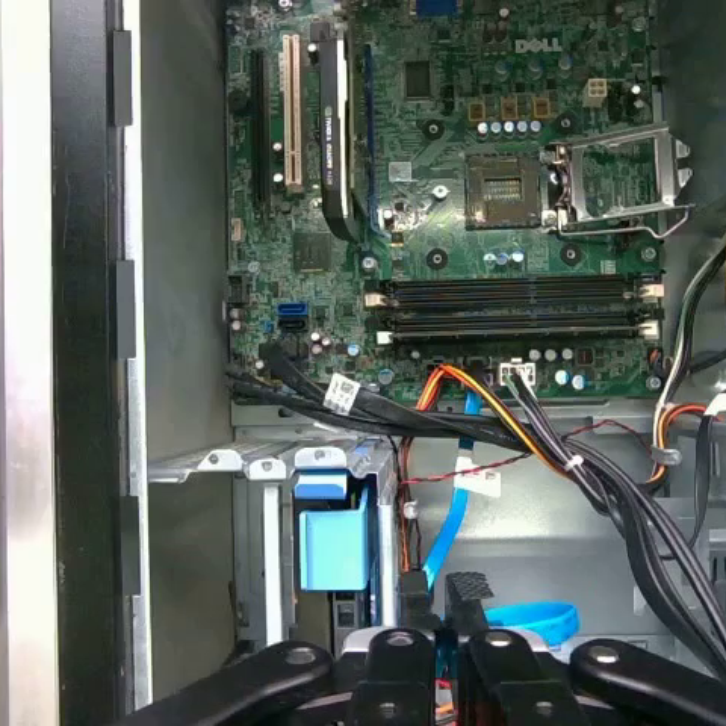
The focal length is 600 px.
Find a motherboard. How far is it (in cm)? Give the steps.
Position in the image: (449, 197)
Edge pixels: (229, 201), (672, 201)
Span in pixels = 672 - 229 = 443 px
Real span ~ 24.2 cm
Depth = focal length * real span / span in pixels = 600 * 24.2 / 443 = 32.8 cm
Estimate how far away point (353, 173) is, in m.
0.273
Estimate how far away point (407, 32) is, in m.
0.344
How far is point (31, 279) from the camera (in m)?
0.369
